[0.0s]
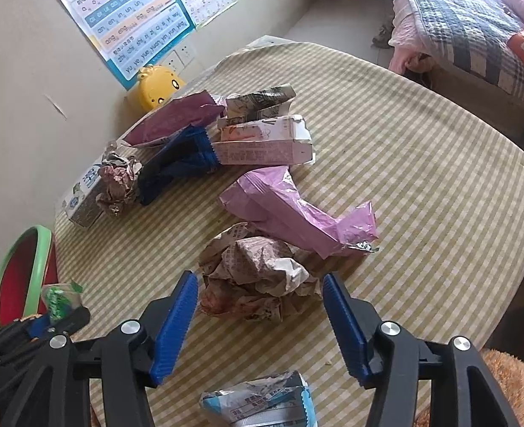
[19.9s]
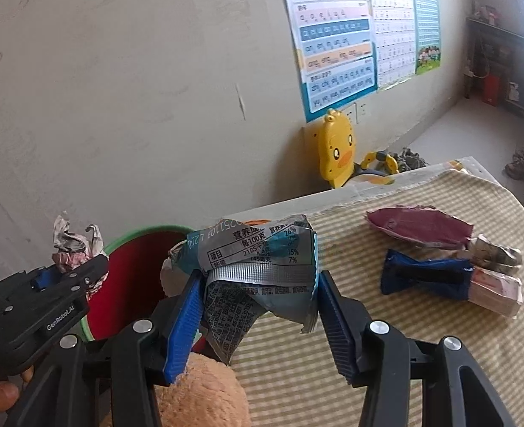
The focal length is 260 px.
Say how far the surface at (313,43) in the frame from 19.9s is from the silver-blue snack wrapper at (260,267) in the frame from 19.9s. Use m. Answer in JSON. {"estimate_m": 0.703}
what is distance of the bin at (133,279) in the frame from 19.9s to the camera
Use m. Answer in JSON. {"estimate_m": 0.430}
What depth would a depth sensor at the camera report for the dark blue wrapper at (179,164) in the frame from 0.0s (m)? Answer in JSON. {"estimate_m": 0.253}
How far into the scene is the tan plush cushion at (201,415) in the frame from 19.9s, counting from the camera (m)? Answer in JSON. {"estimate_m": 0.166}
